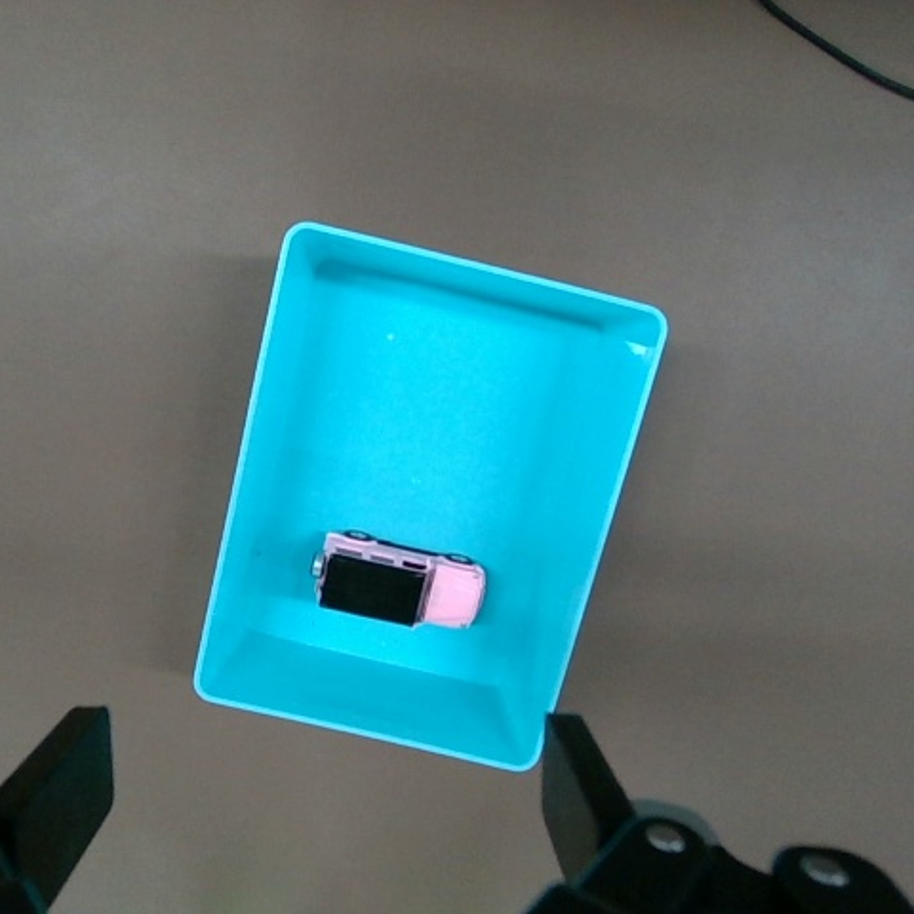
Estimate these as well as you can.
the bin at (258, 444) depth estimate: 0.497 metres
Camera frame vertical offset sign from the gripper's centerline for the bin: up
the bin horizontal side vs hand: left
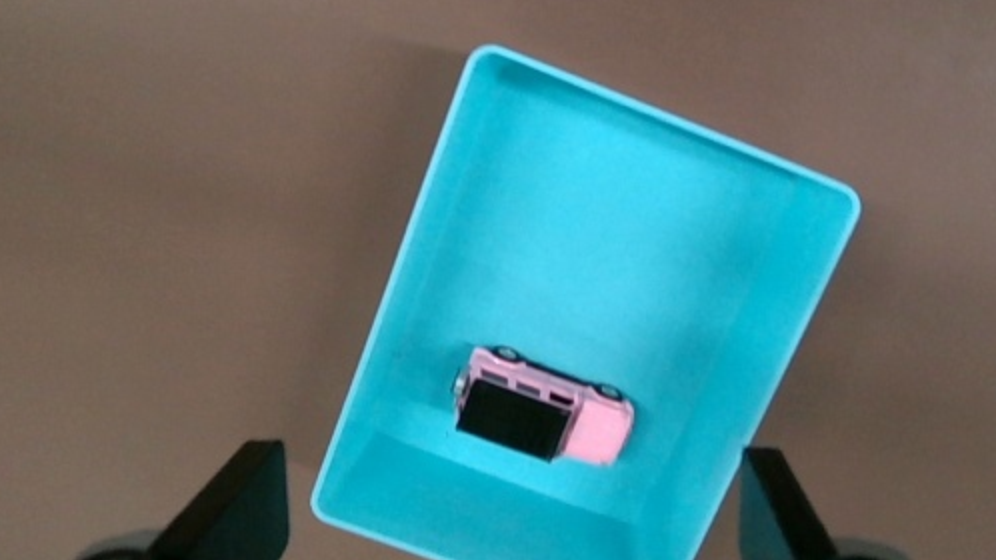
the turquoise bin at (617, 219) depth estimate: 0.545 metres
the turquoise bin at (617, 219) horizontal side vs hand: right
